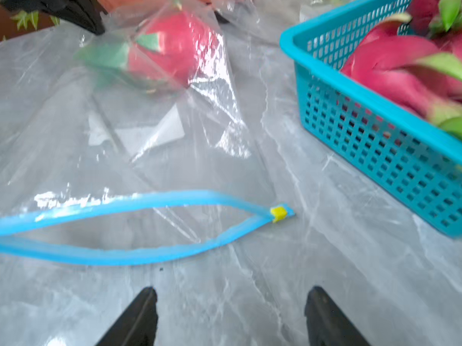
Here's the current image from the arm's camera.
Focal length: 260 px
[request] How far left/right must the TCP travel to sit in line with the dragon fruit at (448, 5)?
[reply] About 22.5 centimetres to the right.
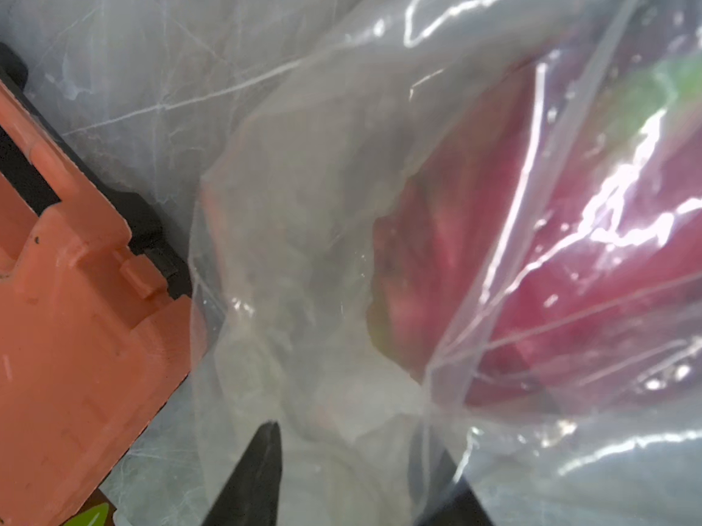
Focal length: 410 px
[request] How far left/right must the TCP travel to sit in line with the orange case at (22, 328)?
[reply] About 15.3 centimetres to the left.
